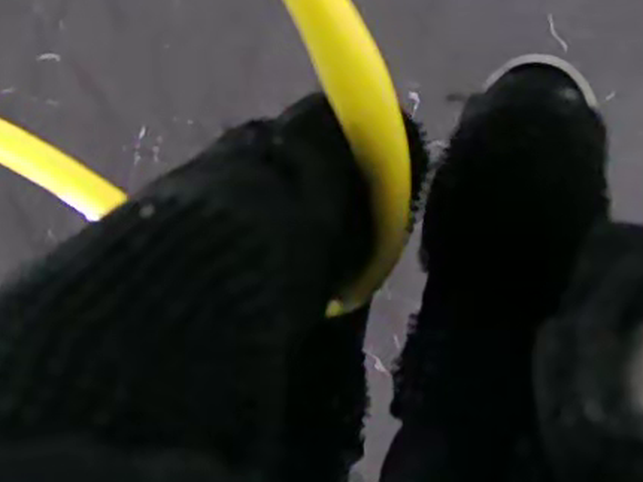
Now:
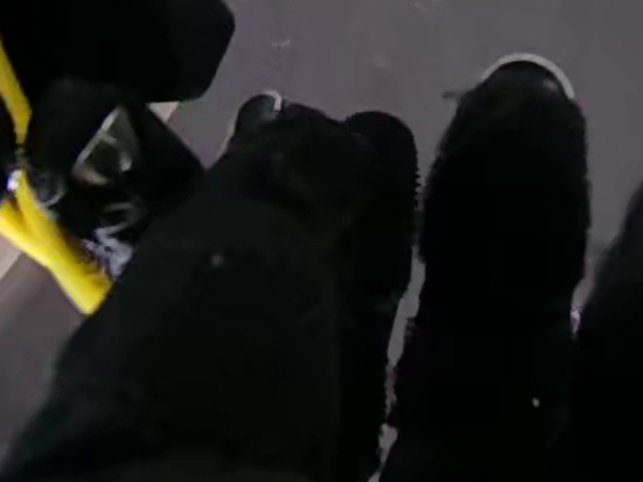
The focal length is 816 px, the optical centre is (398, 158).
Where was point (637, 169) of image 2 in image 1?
out of view
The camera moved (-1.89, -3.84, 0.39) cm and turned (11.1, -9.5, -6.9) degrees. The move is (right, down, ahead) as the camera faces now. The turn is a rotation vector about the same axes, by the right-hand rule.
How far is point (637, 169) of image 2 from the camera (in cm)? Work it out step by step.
Same point in image 1: out of view, so can't triangulate
Depth ≈ 63.1 cm
